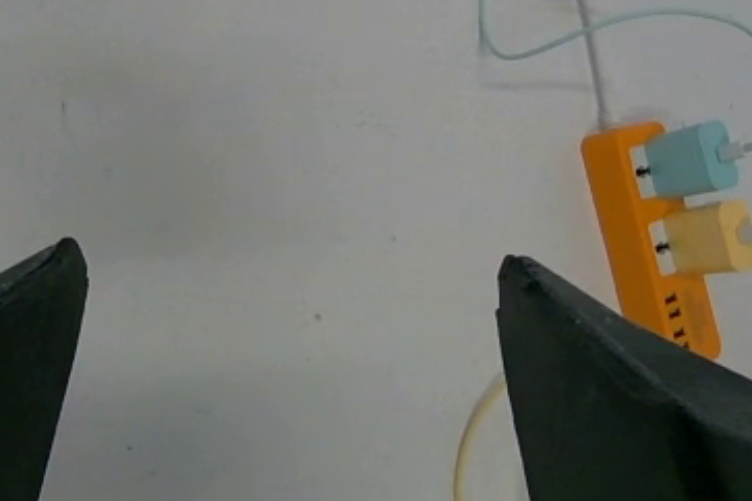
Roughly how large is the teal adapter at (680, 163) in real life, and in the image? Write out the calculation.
Physical size: about 5.0 cm
Edges: (639, 174), (721, 154)
Size in the image = sqrt((721 - 639)^2 + (174 - 154)^2) = 84 px
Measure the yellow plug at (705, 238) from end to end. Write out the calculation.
Physical size: about 4.7 cm
Edges: (663, 243), (743, 235)
Size in the image = sqrt((743 - 663)^2 + (243 - 235)^2) = 80 px
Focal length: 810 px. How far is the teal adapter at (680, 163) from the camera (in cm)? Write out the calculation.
Distance from the camera = focal length * physical size / size in the image = 810 * 5.0 / 84 = 48.2 cm
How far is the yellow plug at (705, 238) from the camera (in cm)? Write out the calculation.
Distance from the camera = focal length * physical size / size in the image = 810 * 4.7 / 80 = 47.6 cm
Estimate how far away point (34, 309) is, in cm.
12.4
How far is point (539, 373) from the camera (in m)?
0.121
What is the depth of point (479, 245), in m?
0.483
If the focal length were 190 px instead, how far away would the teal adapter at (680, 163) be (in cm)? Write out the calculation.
Distance from the camera = focal length * physical size / size in the image = 190 * 5.0 / 84 = 11.3 cm
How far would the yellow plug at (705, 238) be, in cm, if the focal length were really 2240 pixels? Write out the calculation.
Distance from the camera = focal length * physical size / size in the image = 2240 * 4.7 / 80 = 131.6 cm
